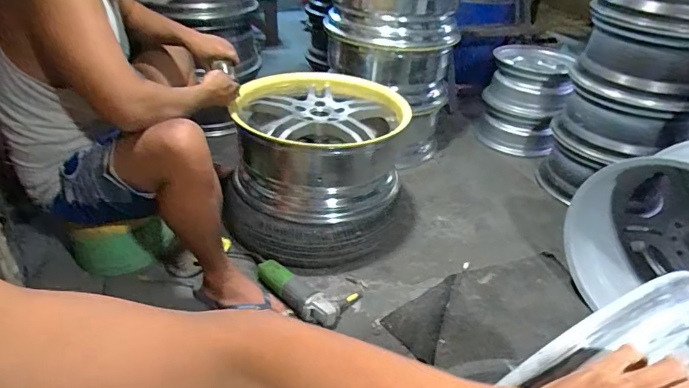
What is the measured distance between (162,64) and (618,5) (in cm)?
135.2

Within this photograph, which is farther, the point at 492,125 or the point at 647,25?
the point at 492,125

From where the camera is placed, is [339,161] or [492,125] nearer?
[339,161]

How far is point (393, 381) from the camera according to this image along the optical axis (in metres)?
0.349

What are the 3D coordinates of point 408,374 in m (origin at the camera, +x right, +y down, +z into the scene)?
(0.051, 0.143, 0.355)

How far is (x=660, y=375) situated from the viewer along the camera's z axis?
345mm

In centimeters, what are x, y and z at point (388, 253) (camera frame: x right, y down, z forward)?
(12.7, 17.4, 130.2)

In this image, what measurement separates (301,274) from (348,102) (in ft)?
1.698

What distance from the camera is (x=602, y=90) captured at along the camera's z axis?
4.574ft

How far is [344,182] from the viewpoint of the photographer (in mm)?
1123

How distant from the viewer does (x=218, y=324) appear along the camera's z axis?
336mm

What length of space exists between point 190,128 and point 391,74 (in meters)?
0.907

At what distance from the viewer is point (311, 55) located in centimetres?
232.5

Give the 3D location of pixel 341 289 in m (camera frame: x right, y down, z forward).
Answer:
(-0.008, 0.250, 1.172)

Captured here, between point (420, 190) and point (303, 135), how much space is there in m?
0.606

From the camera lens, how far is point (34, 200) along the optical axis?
1.014 m

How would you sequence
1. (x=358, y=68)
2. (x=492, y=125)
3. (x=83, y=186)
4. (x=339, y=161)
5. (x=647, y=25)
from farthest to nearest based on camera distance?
(x=492, y=125), (x=358, y=68), (x=647, y=25), (x=339, y=161), (x=83, y=186)

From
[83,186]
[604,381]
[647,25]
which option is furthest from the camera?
[647,25]

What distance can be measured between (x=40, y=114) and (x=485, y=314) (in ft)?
3.512

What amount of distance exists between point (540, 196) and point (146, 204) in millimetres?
1284

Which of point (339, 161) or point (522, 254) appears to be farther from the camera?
point (522, 254)

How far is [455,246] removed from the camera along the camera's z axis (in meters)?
1.348

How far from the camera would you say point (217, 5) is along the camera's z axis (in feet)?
5.554
